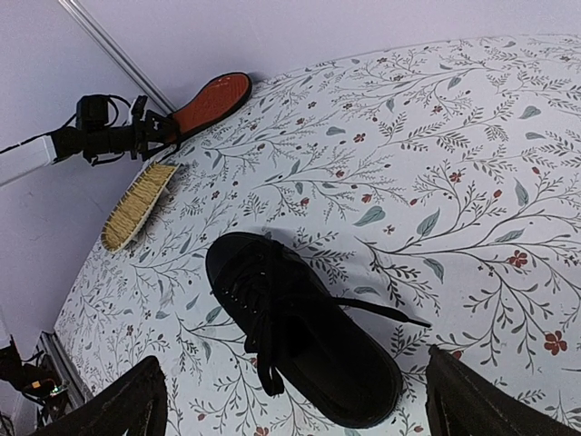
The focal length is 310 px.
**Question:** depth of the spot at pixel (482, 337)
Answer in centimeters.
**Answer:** about 18.8 cm

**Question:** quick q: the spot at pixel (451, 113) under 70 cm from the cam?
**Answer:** yes

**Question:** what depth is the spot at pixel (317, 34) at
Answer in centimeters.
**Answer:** about 50.7 cm

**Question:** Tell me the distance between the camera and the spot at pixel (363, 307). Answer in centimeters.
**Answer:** about 25.3 cm

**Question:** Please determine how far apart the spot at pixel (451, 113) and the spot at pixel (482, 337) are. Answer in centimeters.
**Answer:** about 25.7 cm

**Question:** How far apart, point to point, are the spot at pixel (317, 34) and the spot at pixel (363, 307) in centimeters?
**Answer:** about 48.9 cm

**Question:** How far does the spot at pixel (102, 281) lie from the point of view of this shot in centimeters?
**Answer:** about 52.7 cm

